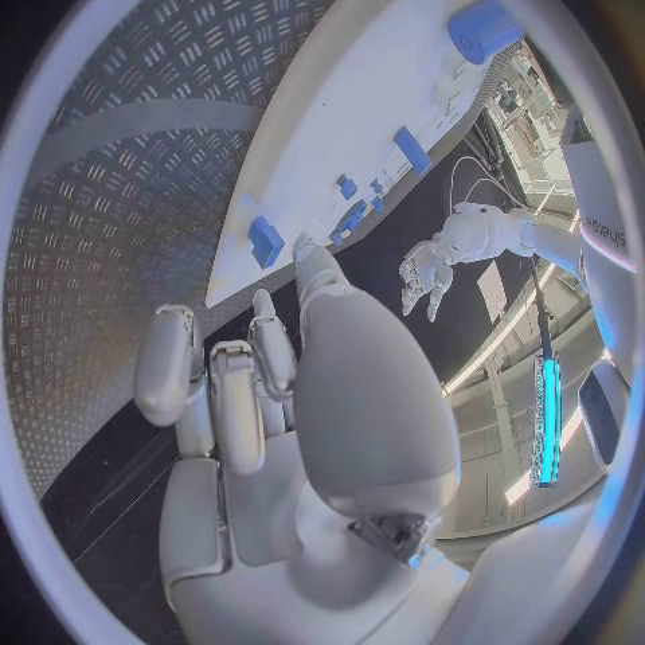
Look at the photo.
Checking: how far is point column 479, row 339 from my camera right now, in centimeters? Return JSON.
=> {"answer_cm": 98.7}
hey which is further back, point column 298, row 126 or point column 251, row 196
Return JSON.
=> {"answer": "point column 251, row 196"}
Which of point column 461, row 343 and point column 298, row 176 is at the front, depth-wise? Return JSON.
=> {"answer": "point column 298, row 176"}
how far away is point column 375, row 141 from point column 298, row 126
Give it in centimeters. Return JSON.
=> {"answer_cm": 8.6}
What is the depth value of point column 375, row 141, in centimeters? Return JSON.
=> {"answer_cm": 11.3}
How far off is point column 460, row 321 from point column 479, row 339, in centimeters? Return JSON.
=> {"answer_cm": 21.8}
